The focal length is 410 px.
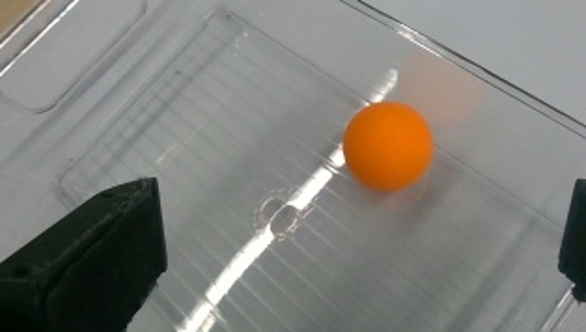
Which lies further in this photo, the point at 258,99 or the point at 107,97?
the point at 107,97

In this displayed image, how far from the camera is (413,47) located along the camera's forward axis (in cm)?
22.4

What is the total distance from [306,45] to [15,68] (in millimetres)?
214

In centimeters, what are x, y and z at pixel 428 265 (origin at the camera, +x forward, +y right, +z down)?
(18.5, 6.3, 4.7)

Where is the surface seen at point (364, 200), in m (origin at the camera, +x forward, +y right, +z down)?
(0.203, 0.037, 0.017)

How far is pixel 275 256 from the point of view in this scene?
20.7 cm

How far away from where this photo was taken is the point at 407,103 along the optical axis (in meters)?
0.214

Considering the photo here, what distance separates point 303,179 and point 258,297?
0.208ft

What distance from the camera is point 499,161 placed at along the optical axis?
192 mm

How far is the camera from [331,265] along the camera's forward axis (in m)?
0.197

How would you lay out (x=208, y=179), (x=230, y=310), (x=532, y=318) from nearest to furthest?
(x=532, y=318) < (x=230, y=310) < (x=208, y=179)

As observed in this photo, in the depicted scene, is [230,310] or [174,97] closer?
[230,310]

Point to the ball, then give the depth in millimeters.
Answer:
(387, 144), 170 millimeters

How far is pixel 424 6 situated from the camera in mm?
231

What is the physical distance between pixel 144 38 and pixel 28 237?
143 millimetres

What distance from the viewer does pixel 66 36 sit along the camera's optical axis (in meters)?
0.300

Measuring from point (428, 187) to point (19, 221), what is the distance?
0.792 ft

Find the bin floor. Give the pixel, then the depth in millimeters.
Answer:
(165, 118), 252 millimeters

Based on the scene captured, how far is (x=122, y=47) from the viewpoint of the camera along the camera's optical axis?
282 millimetres
